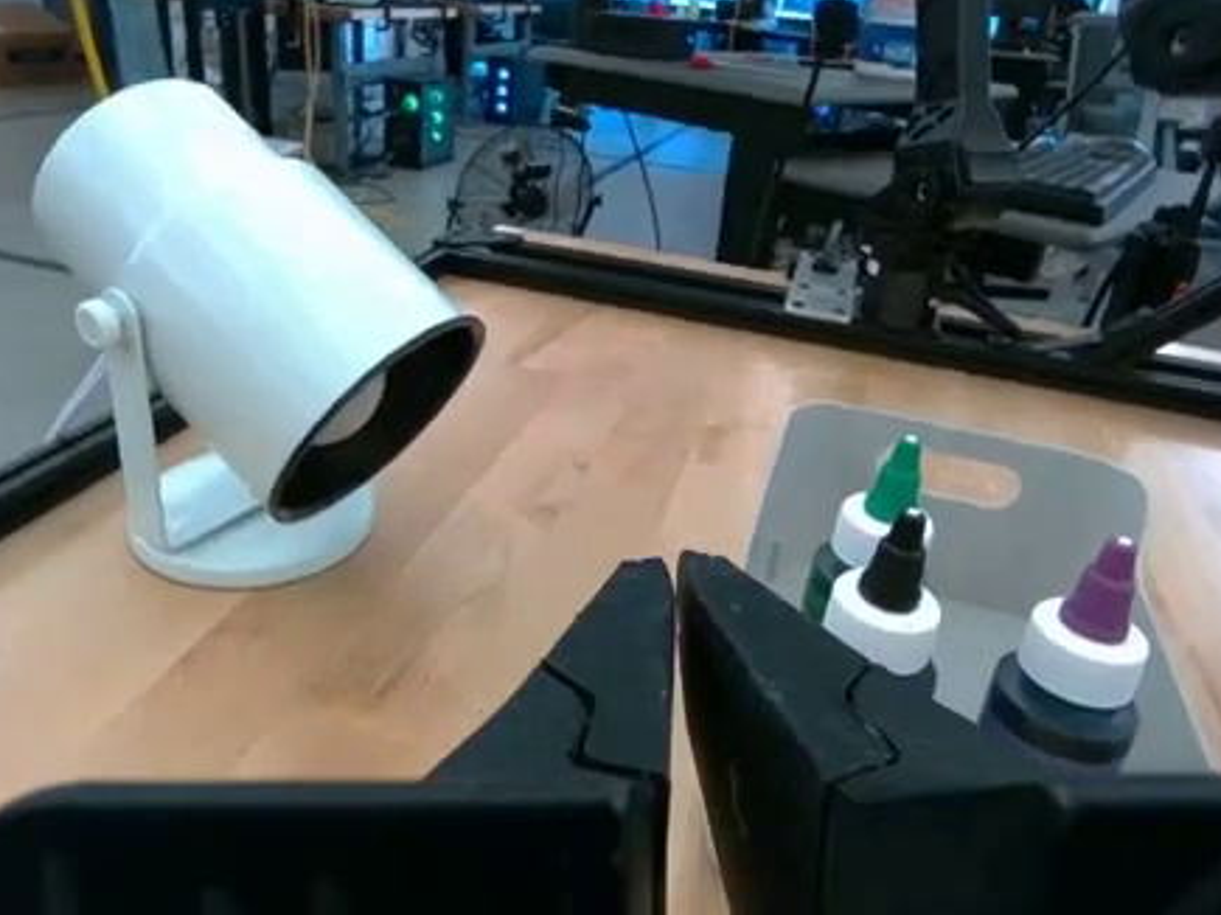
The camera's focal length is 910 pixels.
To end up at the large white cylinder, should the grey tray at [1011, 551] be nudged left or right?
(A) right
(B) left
B
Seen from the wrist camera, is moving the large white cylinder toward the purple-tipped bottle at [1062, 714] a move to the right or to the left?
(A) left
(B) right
B
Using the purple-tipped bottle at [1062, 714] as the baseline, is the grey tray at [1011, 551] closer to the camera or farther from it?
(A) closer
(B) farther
B
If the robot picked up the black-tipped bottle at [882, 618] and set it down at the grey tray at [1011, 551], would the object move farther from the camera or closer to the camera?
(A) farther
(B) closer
A
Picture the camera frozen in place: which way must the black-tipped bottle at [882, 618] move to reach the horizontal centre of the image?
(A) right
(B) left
B
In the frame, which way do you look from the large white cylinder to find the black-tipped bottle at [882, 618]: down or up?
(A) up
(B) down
B
